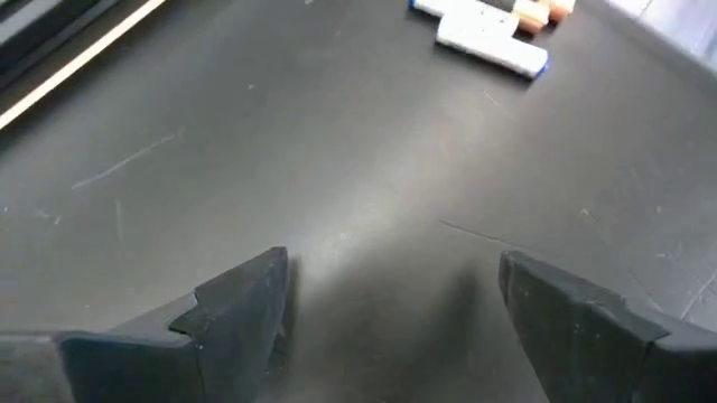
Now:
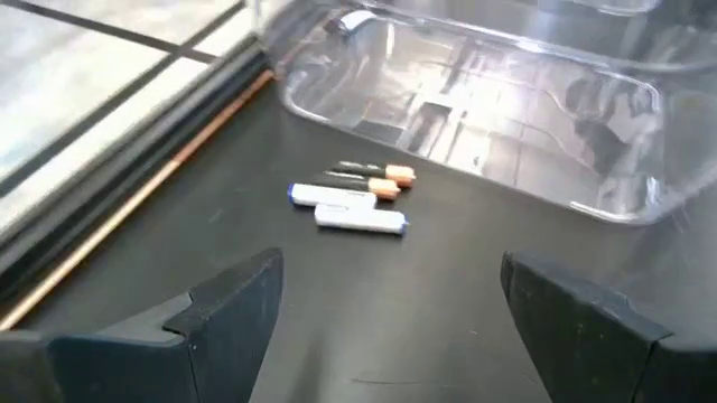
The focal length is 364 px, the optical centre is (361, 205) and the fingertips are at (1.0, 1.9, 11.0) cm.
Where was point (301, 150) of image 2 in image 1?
out of view
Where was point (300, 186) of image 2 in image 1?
out of view
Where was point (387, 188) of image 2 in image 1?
[534, 15]
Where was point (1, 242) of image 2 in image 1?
out of view
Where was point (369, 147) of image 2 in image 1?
out of view
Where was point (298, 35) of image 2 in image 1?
out of view
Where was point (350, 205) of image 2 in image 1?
[483, 26]
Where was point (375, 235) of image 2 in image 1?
[501, 73]
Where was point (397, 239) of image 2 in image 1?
[525, 84]
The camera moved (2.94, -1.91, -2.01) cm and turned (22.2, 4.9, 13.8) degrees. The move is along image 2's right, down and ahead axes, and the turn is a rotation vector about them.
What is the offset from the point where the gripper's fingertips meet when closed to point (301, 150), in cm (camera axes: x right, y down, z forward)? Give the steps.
In image 1: out of view, so can't triangulate
Depth: about 21.8 cm
Right of the camera = (x - centre x) * depth / focal length = (301 - 361) * 21.8 / 364 = -3.6 cm
Down from the camera = (y - centre y) * depth / focal length = (150 - 205) * 21.8 / 364 = -3.3 cm
Offset = (right, down, depth) - fingertips = (-3.6, -3.3, 21.8) - (1.0, 1.9, 11.0) = (-4.6, -5.2, 10.8) cm
Would closing now pinch that exact spot? no
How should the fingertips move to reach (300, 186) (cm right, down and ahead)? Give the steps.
In image 1: out of view, so can't triangulate
Depth: about 18.9 cm
Right of the camera = (x - centre x) * depth / focal length = (300 - 361) * 18.9 / 364 = -3.2 cm
Down from the camera = (y - centre y) * depth / focal length = (186 - 205) * 18.9 / 364 = -1.0 cm
Offset = (right, down, depth) - fingertips = (-3.2, -1.0, 18.9) - (1.0, 1.9, 11.0) = (-4.2, -2.9, 7.9) cm
Would closing now pinch that exact spot? no
